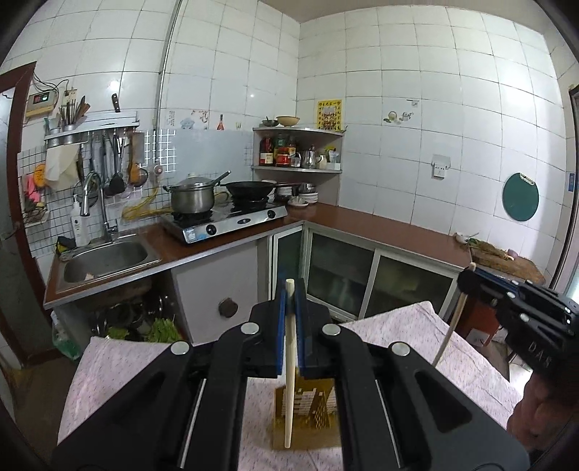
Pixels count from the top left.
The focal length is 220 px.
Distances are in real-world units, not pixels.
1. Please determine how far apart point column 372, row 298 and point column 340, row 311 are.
30.6 cm
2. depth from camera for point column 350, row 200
185.3 cm
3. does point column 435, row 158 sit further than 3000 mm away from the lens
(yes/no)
no
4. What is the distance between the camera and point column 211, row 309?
113.7 cm
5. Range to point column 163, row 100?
105.2 cm
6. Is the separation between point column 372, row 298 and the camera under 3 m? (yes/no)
yes
